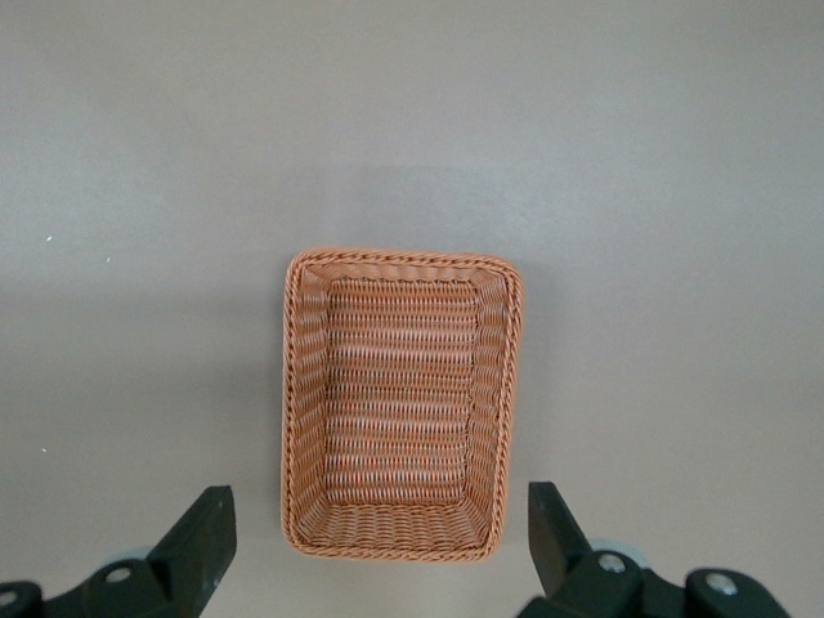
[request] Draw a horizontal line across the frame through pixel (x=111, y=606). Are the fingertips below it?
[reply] No.
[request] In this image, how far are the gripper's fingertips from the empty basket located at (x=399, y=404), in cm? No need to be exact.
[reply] The gap between the jaw tips and the empty basket located at (x=399, y=404) is about 42 cm.
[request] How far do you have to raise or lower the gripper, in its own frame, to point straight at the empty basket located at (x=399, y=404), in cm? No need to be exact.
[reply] The TCP, moving up or down in the gripper frame to center on the empty basket located at (x=399, y=404), needs to go 10 cm down.
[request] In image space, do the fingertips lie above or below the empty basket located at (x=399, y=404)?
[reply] In the photo, the fingertips are below the empty basket located at (x=399, y=404).
